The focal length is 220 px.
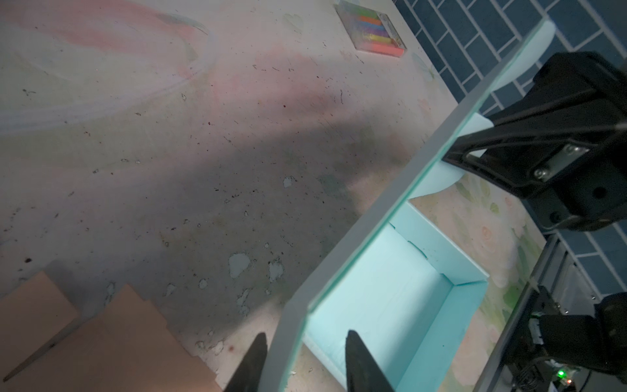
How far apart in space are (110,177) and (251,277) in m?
0.140

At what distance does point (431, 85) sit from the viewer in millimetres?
517

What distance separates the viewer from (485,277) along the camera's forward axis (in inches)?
9.52

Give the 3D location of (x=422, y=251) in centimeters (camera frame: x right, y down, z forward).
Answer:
(13.7, 4.1, 25.5)

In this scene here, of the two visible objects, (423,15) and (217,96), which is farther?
(423,15)

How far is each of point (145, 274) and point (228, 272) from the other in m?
0.061

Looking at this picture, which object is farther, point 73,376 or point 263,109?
point 263,109

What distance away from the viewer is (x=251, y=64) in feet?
0.959

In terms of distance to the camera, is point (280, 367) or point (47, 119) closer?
point (280, 367)

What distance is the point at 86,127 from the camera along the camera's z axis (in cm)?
18.6

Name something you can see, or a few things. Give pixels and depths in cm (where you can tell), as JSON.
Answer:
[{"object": "small silver plate", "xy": [568, 154]}, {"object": "cross-head screw", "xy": [539, 173], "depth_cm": 15.2}]

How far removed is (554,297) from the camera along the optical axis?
0.424 metres

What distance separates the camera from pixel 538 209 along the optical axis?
162 mm

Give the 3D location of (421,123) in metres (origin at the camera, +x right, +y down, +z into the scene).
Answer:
(0.230, -0.167, 0.434)

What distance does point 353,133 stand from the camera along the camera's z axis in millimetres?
333

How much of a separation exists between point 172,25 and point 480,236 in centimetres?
54.1

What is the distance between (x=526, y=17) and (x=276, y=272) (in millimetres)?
708

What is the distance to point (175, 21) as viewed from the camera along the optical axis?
0.264 meters
